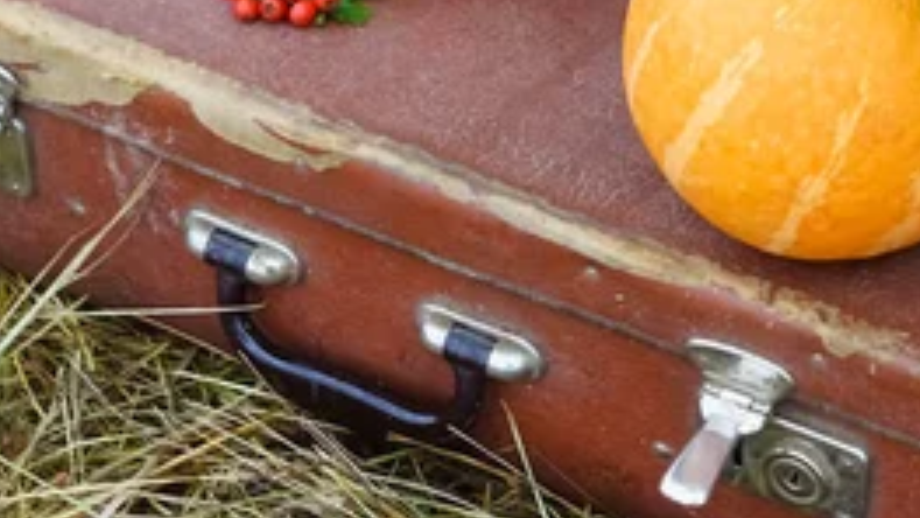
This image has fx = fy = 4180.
Of the orange pumpkin and pixel (50, 446), the more remote from the camera is pixel (50, 446).
The z-distance from the camera to the metal suitcase latch @ (764, 442) is 5 feet.
The vintage brown suitcase appears at a camera distance of 5 feet.
Pixel (383, 407) appears at a camera distance of 5 feet.
The camera is separated from pixel (830, 145) by 5 feet.
Relative to the camera, pixel (890, 376) sits at a depth of 5 feet.
